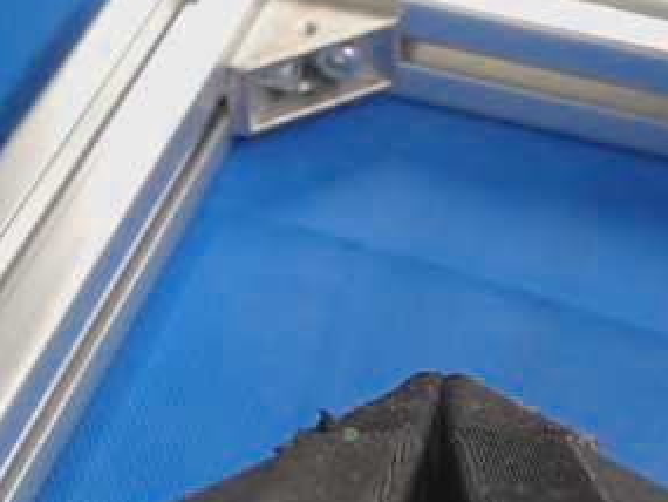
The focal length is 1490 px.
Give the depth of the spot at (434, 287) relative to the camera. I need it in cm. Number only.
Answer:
30.0
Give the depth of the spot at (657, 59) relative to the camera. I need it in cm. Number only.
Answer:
31.2
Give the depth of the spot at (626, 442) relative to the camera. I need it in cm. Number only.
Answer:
27.4
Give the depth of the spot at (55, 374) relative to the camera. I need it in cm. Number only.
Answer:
26.4
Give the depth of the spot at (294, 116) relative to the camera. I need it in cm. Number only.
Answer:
32.7
